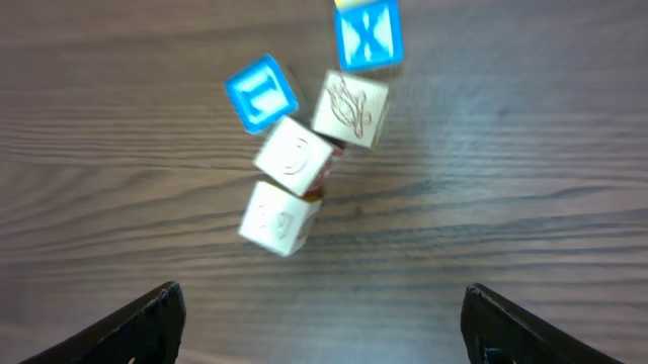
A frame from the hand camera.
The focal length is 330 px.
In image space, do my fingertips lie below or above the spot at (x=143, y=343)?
Above.
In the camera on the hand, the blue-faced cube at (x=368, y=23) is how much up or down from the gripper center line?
Up 0.074 m.
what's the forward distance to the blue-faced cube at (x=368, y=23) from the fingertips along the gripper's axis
About 0.097 m.
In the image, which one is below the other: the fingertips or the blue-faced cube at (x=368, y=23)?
The fingertips.
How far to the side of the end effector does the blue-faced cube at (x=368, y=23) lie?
Right 0.021 m.
